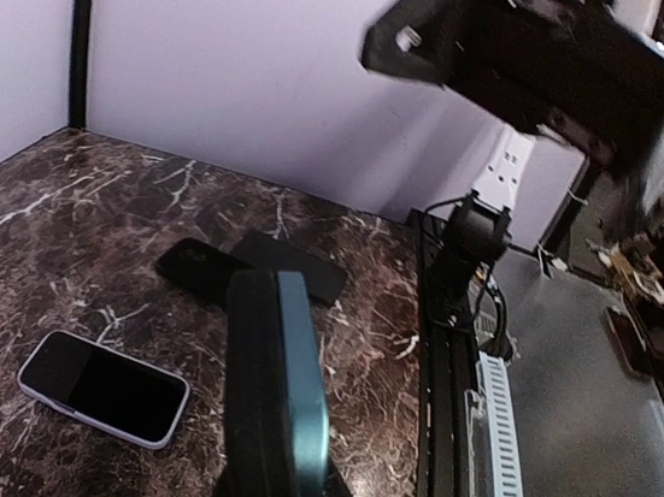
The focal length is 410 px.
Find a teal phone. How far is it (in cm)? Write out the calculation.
Location: (305, 396)
Opposite edges: (225, 403), (327, 403)
Size in the image = 327 - 225 = 102 px
Actual size ≈ 1.8 cm
Distance = focal length × actual size / size in the image = 410 × 1.8 / 102 = 7.2 cm
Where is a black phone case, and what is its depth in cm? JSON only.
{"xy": [256, 408], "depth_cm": 6.5}
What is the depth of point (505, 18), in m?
0.142
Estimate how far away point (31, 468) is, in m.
0.264
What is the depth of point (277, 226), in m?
0.608
